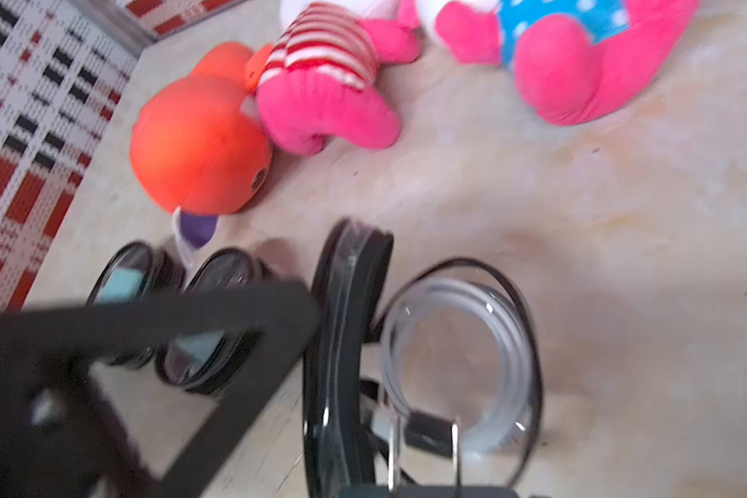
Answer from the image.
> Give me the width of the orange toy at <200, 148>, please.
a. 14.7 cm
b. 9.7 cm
b
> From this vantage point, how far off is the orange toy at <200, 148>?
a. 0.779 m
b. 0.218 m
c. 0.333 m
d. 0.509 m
c
